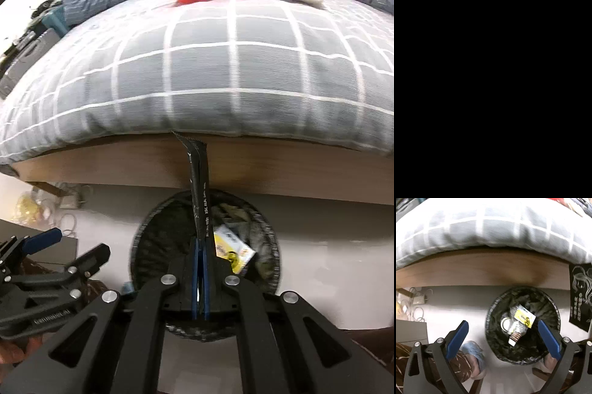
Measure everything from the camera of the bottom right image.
Would a 27 mm slot accommodate the yellow packet @ <525, 317> widthwise? Reply YES or NO.
NO
How much distance lies between the yellow packet @ <525, 317> and the bin @ <522, 326>, point to point in mm?
44
